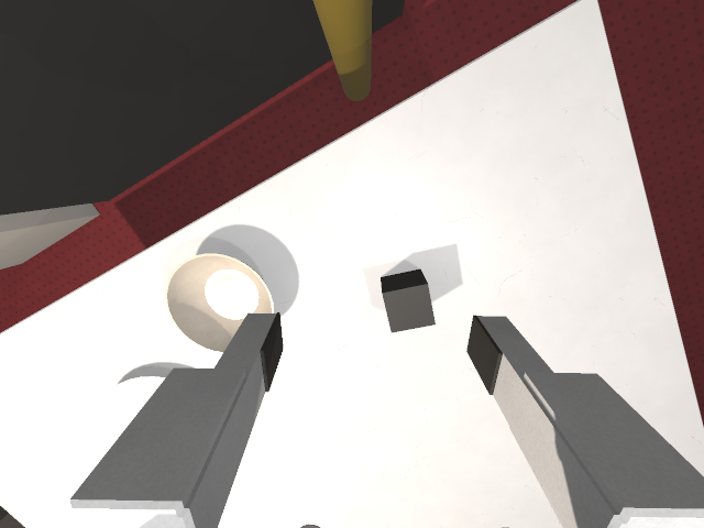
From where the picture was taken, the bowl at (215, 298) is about 42 cm away.
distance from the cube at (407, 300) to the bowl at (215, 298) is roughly 26 cm
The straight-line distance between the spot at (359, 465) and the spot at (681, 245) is 136 cm.
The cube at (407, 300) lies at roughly 36 cm from the camera.
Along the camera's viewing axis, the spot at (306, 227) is 39 cm out.
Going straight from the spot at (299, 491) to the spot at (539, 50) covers 72 cm.
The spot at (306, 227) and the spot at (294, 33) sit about 59 cm from each other.
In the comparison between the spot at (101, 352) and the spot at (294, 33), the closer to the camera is the spot at (101, 352).
